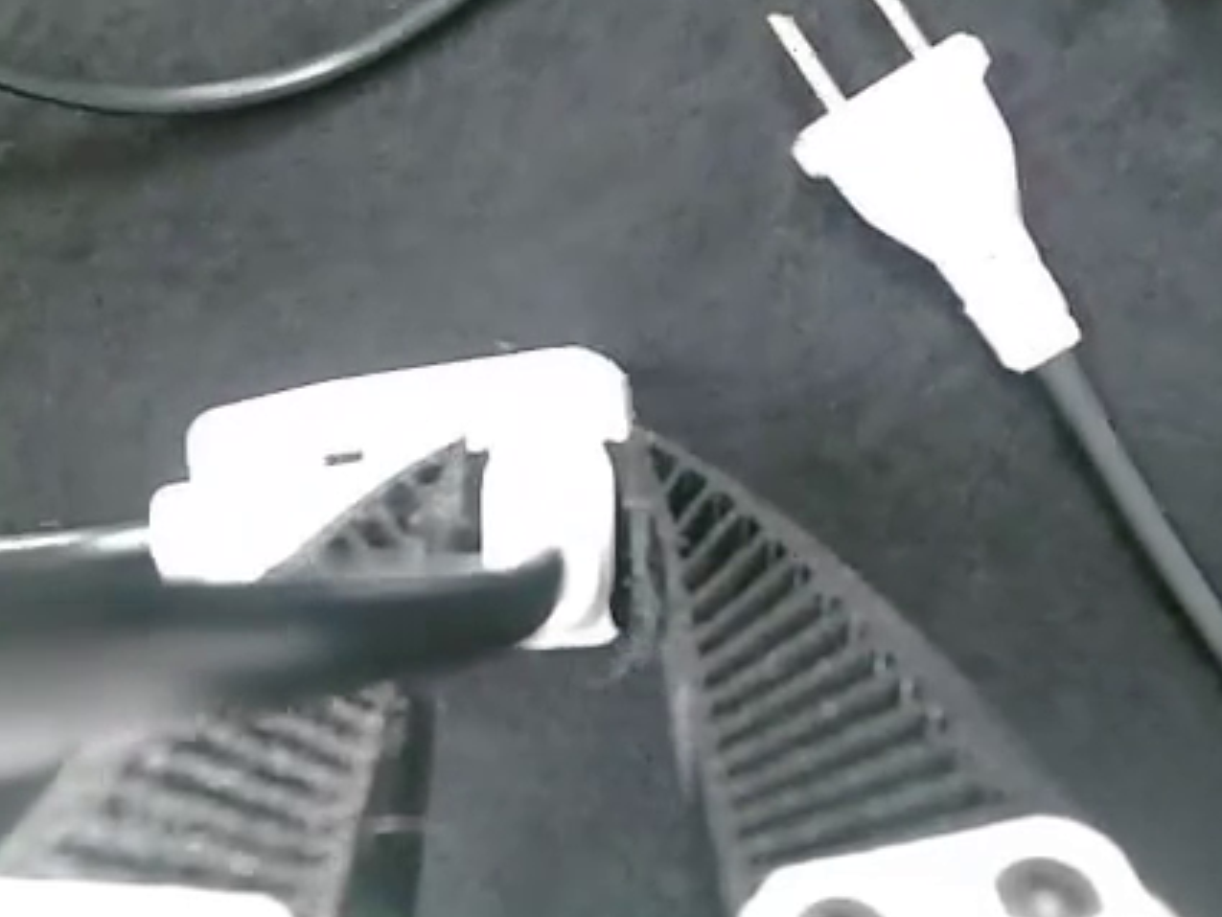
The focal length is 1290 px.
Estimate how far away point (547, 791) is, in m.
0.17
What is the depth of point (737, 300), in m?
0.18
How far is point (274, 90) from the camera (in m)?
0.18
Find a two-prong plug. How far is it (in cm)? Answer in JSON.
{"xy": [915, 148], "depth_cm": 16.9}
